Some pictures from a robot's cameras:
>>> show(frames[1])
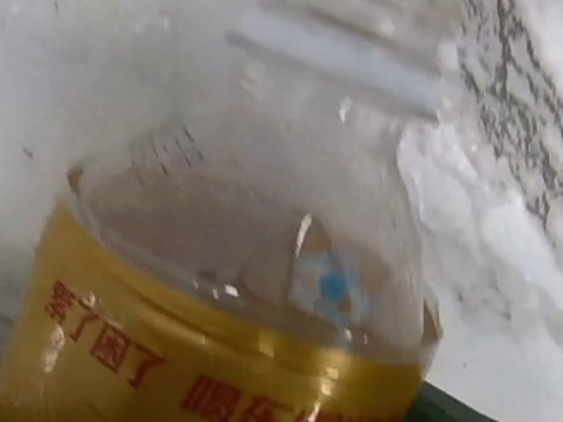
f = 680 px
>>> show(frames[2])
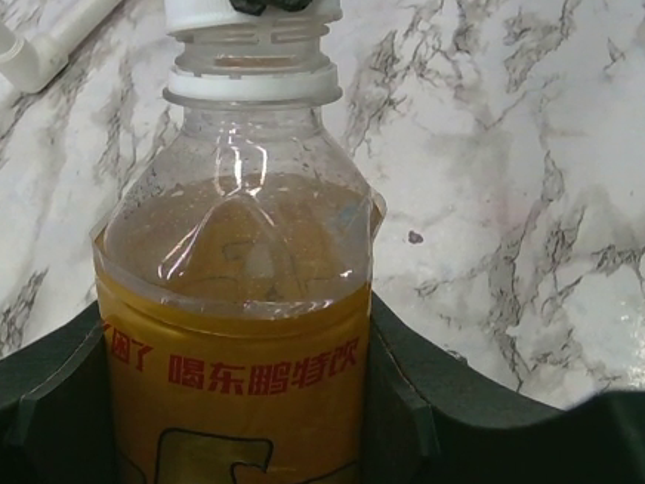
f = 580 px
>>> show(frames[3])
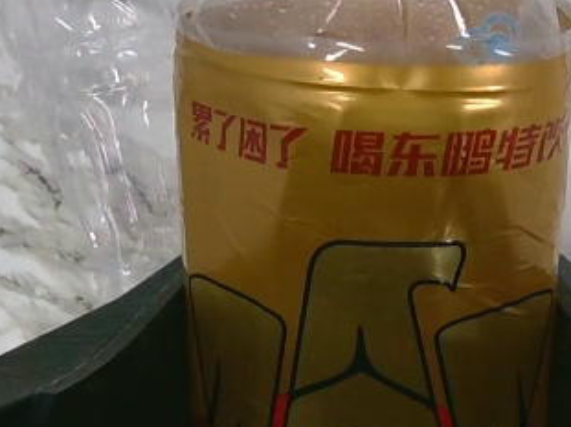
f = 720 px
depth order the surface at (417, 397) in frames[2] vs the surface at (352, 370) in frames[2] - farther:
surface at (352, 370) in frames[2]
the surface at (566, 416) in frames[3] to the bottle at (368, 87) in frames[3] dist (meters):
0.060
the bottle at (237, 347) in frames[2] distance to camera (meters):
0.089
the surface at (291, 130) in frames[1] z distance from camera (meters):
0.139
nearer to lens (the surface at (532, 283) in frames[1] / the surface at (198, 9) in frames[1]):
surface at (198, 9) in frames[1]
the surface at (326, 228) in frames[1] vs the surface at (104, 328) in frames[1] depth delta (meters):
0.050
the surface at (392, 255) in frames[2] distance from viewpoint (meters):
0.356
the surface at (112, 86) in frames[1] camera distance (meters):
0.132
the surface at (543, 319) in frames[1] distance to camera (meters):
0.159
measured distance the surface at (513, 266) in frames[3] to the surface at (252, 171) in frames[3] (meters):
0.041
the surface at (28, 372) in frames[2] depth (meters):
0.085
